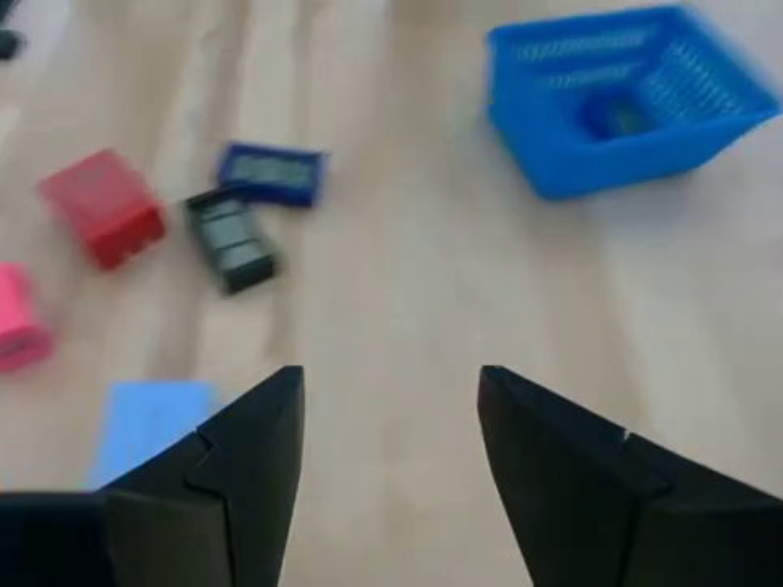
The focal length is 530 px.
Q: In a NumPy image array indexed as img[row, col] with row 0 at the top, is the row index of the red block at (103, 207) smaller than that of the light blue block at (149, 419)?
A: yes
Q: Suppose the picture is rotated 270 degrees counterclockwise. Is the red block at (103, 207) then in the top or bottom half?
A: top
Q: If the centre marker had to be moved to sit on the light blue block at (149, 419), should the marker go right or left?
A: left
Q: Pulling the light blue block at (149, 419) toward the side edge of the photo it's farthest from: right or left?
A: right
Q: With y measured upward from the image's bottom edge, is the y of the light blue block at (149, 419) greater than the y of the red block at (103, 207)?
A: no
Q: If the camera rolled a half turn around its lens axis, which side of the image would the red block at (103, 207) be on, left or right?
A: right
